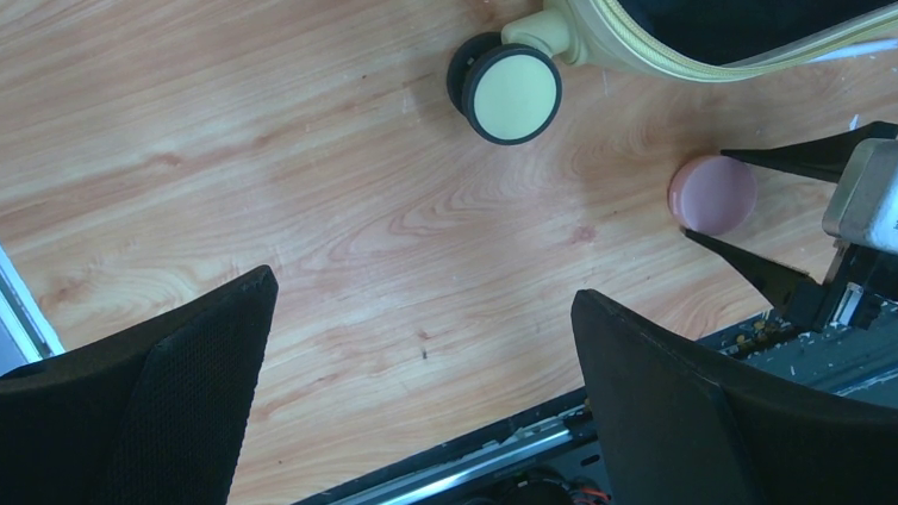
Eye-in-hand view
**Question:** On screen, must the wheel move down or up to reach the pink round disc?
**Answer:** down

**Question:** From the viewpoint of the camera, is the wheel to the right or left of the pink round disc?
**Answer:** left

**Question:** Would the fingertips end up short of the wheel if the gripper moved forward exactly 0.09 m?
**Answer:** yes

